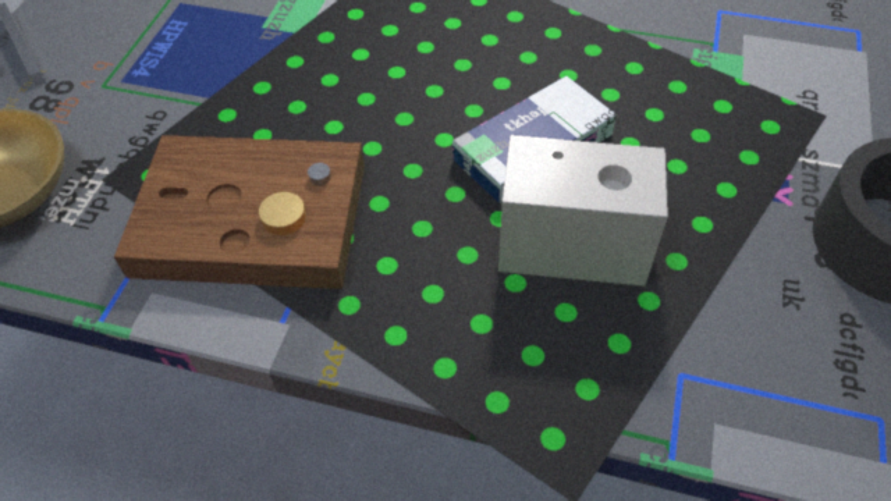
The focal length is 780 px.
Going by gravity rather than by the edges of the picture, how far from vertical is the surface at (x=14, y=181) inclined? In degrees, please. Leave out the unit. 90
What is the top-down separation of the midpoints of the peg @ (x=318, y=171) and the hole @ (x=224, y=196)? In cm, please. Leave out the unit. 6.5
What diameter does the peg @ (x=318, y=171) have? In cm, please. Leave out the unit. 1.5
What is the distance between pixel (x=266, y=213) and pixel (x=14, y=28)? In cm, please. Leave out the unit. 33.0
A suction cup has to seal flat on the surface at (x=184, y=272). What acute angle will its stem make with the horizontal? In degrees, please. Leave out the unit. 0
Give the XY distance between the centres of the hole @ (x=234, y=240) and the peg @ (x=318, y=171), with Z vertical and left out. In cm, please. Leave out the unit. 7.2
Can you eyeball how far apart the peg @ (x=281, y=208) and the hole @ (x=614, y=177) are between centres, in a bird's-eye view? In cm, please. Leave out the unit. 20.6
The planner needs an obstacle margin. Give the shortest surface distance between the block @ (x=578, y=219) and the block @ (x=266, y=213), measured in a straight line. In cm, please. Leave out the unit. 10.0
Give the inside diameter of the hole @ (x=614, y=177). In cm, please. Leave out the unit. 2.0
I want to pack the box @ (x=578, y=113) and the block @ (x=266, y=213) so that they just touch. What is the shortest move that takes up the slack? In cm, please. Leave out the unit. 6.4
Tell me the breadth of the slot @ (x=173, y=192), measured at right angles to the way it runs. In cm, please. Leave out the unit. 1.0
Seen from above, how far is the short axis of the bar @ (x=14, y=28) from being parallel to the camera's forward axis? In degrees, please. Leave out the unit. 57
